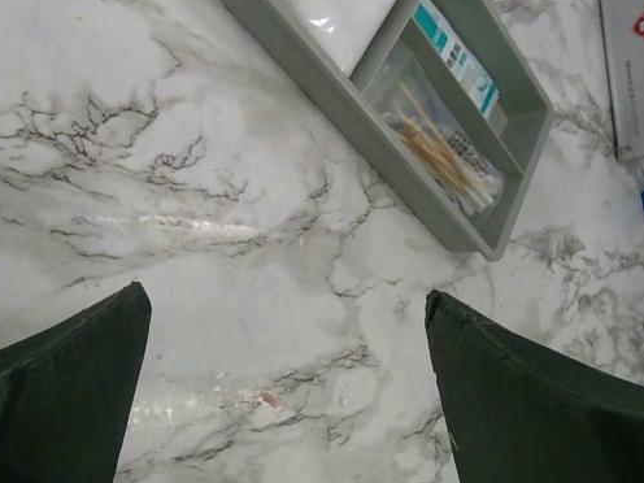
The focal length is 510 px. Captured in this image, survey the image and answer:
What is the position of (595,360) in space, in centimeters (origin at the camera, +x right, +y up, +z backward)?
(25.7, -11.2, -48.4)

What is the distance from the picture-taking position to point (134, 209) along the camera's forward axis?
22.2 cm

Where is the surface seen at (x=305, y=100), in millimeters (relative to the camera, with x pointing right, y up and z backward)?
(-9, 78, -283)

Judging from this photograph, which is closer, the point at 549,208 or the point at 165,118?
the point at 165,118

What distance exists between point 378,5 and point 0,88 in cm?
19.5

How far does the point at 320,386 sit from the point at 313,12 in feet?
0.640

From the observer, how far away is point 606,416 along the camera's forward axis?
0.063 meters

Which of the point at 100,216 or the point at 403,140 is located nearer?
the point at 100,216

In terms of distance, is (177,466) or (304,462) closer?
(177,466)

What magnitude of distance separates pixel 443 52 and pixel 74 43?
23.9cm

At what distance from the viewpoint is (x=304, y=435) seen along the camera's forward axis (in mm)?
273

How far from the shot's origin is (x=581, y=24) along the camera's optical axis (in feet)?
1.627

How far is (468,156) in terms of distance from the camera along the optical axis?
328 mm

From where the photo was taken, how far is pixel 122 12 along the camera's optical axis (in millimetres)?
221

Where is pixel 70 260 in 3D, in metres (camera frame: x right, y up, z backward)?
(-0.103, -0.008, -0.204)

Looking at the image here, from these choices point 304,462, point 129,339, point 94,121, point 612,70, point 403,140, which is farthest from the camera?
point 612,70

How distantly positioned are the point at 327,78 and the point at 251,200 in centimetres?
7.3

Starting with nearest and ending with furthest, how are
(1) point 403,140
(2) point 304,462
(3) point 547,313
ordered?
1. (2) point 304,462
2. (1) point 403,140
3. (3) point 547,313

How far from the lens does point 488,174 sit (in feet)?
1.132

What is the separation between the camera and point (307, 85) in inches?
10.78

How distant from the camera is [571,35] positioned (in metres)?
0.484

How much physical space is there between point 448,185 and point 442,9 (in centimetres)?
12.5

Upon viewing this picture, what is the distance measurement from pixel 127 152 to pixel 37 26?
6.0cm
